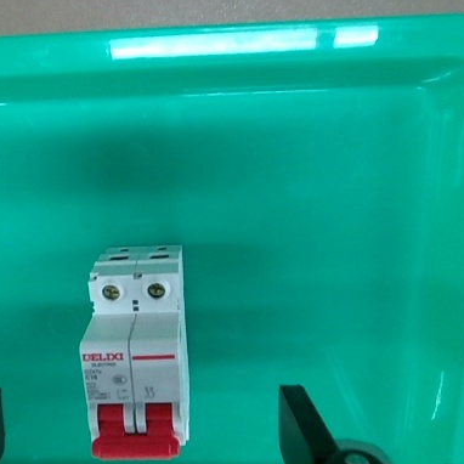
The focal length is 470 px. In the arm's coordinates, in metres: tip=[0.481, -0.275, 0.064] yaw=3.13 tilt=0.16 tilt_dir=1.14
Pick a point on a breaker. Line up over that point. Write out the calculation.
Breaker: at (133, 346)
Spot straight below the gripper: (142, 386)
Error right in the image ≈ -0.004 m
Error up in the image ≈ 0.014 m
Image right, in the arm's axes = (cos(yaw), sin(yaw)) = (cos(3.13), sin(3.13)) = (-1.000, 0.012)
Image up, in the arm's axes = (-sin(yaw), cos(yaw)) = (-0.012, -1.000)
Move = error right × image right + error up × image up = -0.004 × (-1.000, 0.012) + 0.014 × (-0.012, -1.000) = (0.004, -0.014) m
Goal = tip + move = (0.481, -0.275) + (0.004, -0.014) = (0.485, -0.289) m
Length of the move = √(0.004² + (-0.014)²) = 0.015 m
Lined up before the move (within 0.02 m)? 0.015 < 0.02, so yes
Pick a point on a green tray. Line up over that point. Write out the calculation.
Green tray: at (334, 168)
Spot straight below the gripper: (142, 386)
Error right in the image ≈ 0.079 m
Error up in the image ≈ 0.070 m
Image right, in the arm's axes = (cos(yaw), sin(yaw)) = (cos(3.13), sin(3.13)) = (-1.000, 0.012)
Image up, in the arm's axes = (-sin(yaw), cos(yaw)) = (-0.012, -1.000)
Move = error right × image right + error up × image up = 0.079 × (-1.000, 0.012) + 0.070 × (-0.012, -1.000) = (-0.080, -0.069) m
Goal = tip + move = (0.481, -0.275) + (-0.080, -0.069) = (0.401, -0.344) m
Length of the move = √((-0.080)² + (-0.069)²) = 0.106 m
Lined up before the move (within 0.02 m)? 0.106 ≥ 0.02, so no
